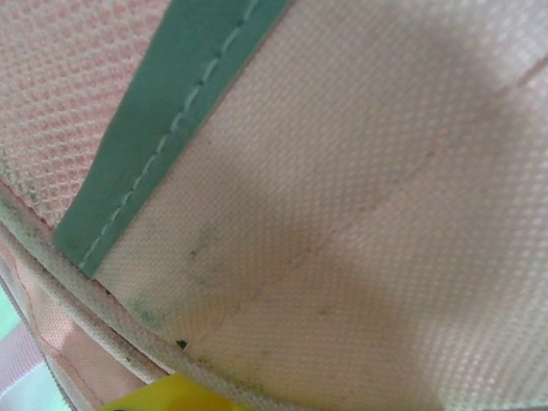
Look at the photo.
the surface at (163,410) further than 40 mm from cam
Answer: yep
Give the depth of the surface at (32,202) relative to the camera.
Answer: 75 mm from the camera.
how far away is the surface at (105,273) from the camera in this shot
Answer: Its depth is about 74 mm.
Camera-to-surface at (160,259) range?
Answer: I'd estimate 69 mm.
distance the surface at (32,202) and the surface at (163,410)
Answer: It's about 45 mm.
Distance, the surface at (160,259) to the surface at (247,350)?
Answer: That's roughly 21 mm.
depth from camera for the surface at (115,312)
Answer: 74 mm, roughly.
